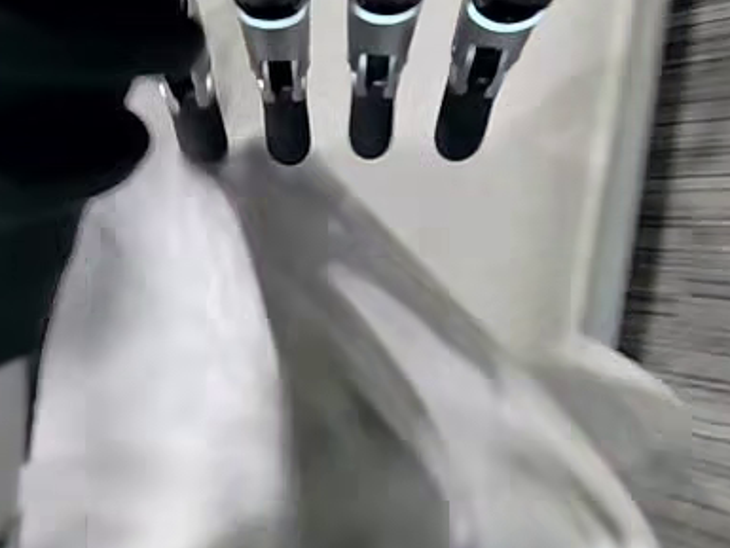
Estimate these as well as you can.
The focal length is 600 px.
Question: Depth check: which is nearer the camera, pixel (696, 80) or pixel (192, 175)?
Answer: pixel (192, 175)

Question: From the camera, how far is pixel (702, 217)?
Answer: 24.3 in

Question: Estimate the distance from the camera to pixel (19, 332).
Answer: 2.5 in

Question: What's the range from the camera to pixel (366, 118)?
Answer: 6.3 in

Question: From the camera's point of view, how much farther is pixel (480, 63) than pixel (162, 40)?
Answer: 3.1 in

